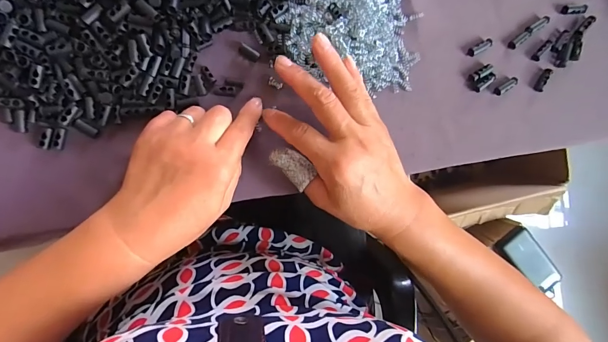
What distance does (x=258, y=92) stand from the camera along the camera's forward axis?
31.7cm

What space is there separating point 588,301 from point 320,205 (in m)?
1.559

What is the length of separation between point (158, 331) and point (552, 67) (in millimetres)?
437

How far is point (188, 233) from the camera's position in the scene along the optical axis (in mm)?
264

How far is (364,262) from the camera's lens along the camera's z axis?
0.469 m

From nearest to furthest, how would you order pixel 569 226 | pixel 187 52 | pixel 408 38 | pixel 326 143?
pixel 326 143 < pixel 187 52 < pixel 408 38 < pixel 569 226

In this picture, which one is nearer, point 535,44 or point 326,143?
point 326,143

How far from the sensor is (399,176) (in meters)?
0.294

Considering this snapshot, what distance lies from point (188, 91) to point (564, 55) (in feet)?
1.252

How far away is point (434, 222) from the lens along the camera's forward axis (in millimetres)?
300

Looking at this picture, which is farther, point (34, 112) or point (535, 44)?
point (535, 44)

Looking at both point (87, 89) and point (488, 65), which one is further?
point (488, 65)

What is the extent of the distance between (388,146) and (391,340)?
0.474 ft

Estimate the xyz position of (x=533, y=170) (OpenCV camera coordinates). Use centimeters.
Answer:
(51.4, -0.2, 78.0)

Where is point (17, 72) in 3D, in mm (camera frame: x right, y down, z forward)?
(-224, -77, 273)

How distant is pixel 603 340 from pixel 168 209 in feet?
5.677

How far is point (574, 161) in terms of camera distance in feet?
4.460

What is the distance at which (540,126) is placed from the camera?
1.200 ft

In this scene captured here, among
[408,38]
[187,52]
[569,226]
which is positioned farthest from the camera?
[569,226]

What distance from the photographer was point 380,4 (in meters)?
0.318

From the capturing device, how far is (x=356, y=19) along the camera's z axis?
31.0cm

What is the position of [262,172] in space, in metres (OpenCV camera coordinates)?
(-0.038, 0.001, 0.324)

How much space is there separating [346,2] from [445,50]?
0.377ft
